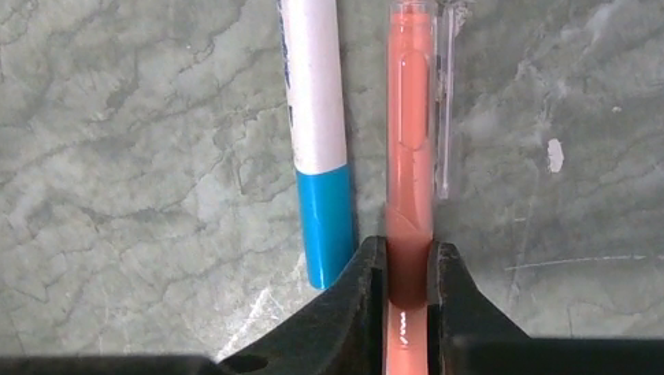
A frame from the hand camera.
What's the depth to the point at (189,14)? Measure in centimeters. 14.6
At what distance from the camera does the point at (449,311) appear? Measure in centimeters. 9.4
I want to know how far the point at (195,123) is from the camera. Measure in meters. 0.154
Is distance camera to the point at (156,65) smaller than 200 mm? Yep
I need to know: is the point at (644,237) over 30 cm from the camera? Nope
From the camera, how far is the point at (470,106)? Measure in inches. 5.4
